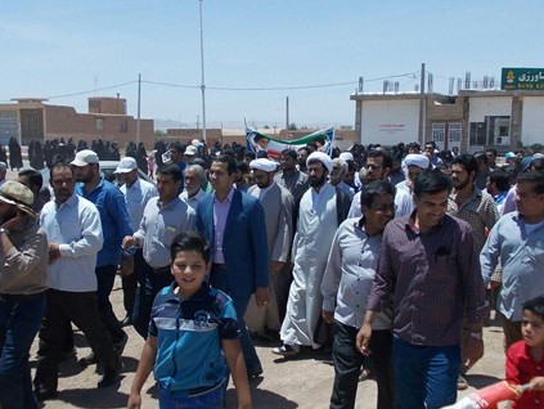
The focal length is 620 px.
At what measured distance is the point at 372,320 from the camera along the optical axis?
3.49 meters

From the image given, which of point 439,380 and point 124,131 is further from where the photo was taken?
point 124,131

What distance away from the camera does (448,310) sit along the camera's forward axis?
128 inches

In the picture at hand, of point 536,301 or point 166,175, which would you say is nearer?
point 536,301

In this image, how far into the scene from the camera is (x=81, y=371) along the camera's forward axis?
556cm

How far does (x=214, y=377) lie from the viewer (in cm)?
298

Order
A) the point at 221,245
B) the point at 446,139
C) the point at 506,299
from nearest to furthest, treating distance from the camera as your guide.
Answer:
1. the point at 506,299
2. the point at 221,245
3. the point at 446,139

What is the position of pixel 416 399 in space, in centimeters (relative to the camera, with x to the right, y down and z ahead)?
(79, 106, 338)

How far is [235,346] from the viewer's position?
3.01m

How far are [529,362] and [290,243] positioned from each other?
3.16 m

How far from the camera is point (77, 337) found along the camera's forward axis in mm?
6568

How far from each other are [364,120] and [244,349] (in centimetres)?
3981

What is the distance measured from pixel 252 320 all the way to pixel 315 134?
352 inches

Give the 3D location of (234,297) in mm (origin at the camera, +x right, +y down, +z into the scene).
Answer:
(-296, 740, 4893)

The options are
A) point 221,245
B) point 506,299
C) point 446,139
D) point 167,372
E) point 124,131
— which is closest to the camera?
point 167,372

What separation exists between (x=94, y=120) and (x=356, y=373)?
5041 cm

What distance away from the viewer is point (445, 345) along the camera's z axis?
3.25m

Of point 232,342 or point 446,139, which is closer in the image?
point 232,342

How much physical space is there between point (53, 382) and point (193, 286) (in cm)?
261

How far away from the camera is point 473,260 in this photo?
3238 mm

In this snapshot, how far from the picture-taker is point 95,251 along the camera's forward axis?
465 centimetres

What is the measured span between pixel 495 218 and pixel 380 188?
211 centimetres

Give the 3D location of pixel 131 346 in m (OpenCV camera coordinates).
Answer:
(-1.41, 1.43, 6.17)
